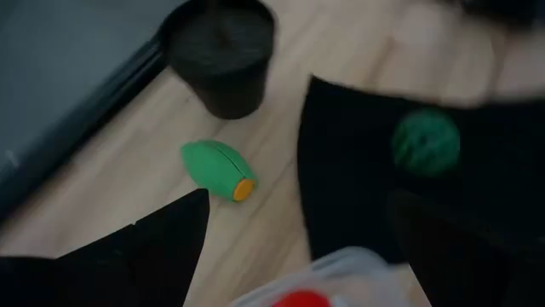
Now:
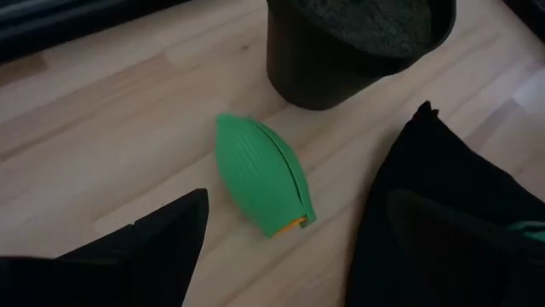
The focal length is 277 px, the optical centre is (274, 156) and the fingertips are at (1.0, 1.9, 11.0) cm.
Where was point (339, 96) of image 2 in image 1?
[255, 100]
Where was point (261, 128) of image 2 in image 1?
[209, 143]
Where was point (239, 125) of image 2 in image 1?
[195, 148]
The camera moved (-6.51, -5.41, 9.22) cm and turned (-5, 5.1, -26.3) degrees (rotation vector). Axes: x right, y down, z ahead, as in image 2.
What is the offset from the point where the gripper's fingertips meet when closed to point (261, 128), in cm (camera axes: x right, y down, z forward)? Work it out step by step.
Same point in image 1: (209, 143)
Lens distortion: small
Corrected for the turn = (209, 143) rotated by (5, -5.1, 26.3) degrees = (201, 85)
Disparity in x = 201 − 261 = -60 px
Pixels from centre = 201 − 274 = -73 px
Depth = (focal length × move right − pixels from centre × move ahead) / disparity = (277 × (-6.51) − (-73) × 9.22) / (-60) = (-1803.27 − (-673.06)) / (-60) = -1130.21 / (-60) = 18.8 cm
Right of the camera = (x − centre x) × depth / focal length = (261 − 274) × 18.8 / 277 = -0.9 cm
Down from the camera = (y − centre y) × depth / focal length = (128 − 156) × 18.8 / 277 = -1.9 cm
From the fingertips = (right, down, depth) − fingertips = (-0.9, -1.9, 18.8) − (1.0, 1.9, 11.0) = (-1.9, -3.8, 7.8) cm
Between the fingers? no
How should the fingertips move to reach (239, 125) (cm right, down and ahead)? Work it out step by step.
Same point in image 1: (195, 148)
Lens distortion: small
Corrected for the turn = (195, 148) rotated by (5, -5.1, 26.3) degrees = (185, 83)
Disparity in x = 185 − 239 = -54 px
Pixels from centre = 185 − 274 = -89 px
Depth = (focal length × move right − pixels from centre × move ahead) / disparity = (277 × (-6.51) − (-89) × 9.22) / (-54) = (-1803.27 − (-820.58)) / (-54) = -982.69 / (-54) = 18.2 cm
Right of the camera = (x − centre x) × depth / focal length = (239 − 274) × 18.2 / 277 = -2.3 cm
Down from the camera = (y − centre y) × depth / focal length = (125 − 156) × 18.2 / 277 = -2.0 cm
From the fingertips = (right, down, depth) − fingertips = (-2.3, -2.0, 18.2) − (1.0, 1.9, 11.0) = (-3.3, -3.9, 7.2) cm
Between the fingers? no
